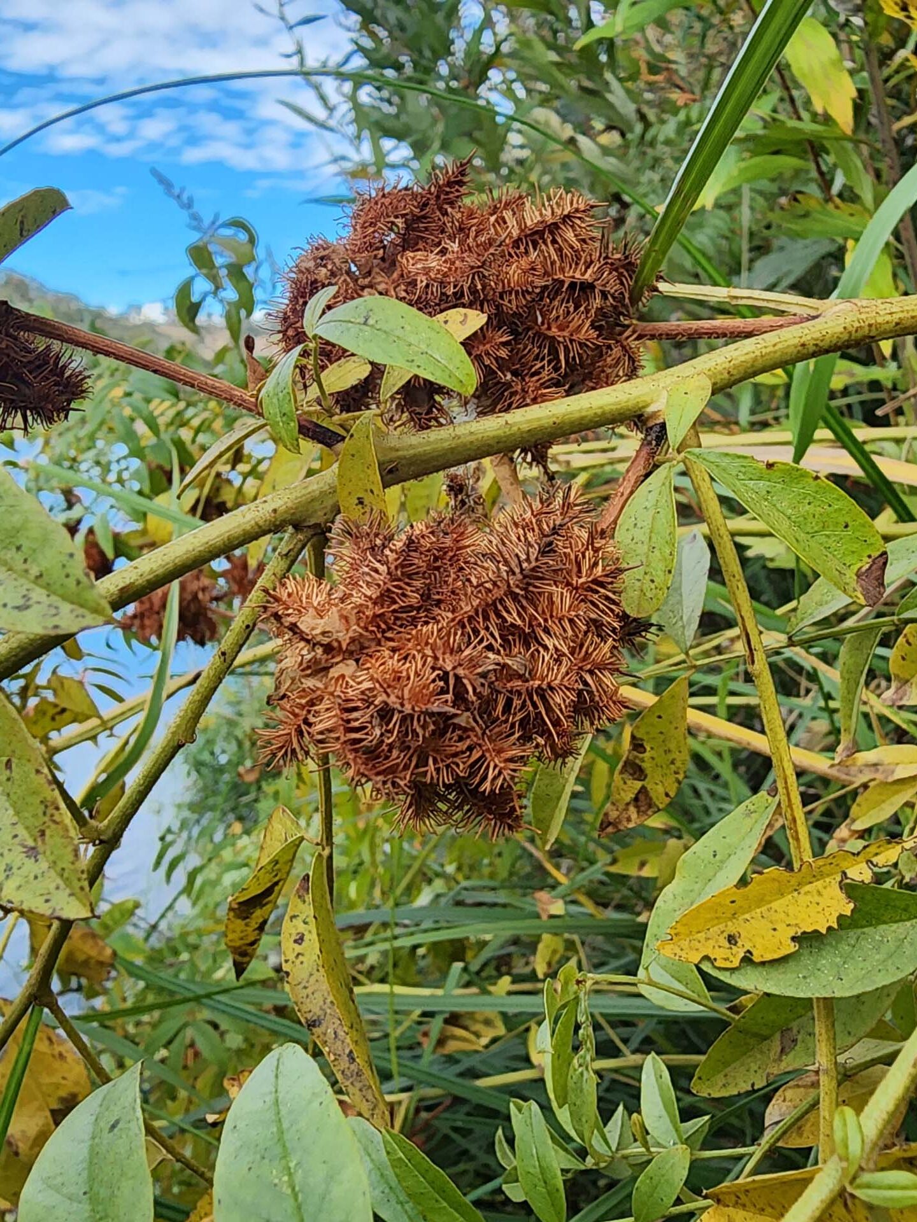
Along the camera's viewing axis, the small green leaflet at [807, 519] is 7.7 inches out.
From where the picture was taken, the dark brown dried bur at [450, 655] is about 7.3 inches away.
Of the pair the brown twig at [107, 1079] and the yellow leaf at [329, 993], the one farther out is the brown twig.
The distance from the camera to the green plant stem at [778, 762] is 7.8 inches.
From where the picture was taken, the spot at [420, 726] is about 7.2 inches away.
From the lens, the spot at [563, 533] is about 7.8 inches away.
